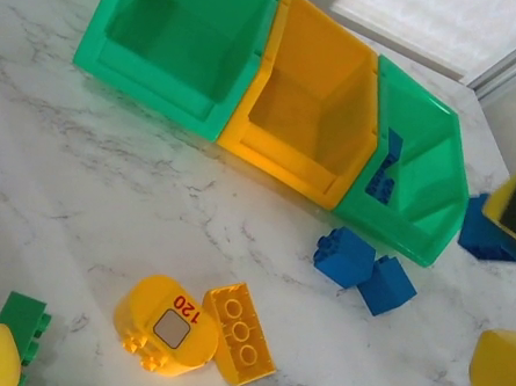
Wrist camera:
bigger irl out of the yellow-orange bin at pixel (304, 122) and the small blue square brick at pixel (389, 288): the yellow-orange bin
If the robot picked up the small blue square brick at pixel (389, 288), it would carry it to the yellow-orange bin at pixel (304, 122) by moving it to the left in the frame.
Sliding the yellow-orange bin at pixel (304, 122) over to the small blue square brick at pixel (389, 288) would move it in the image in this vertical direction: down.
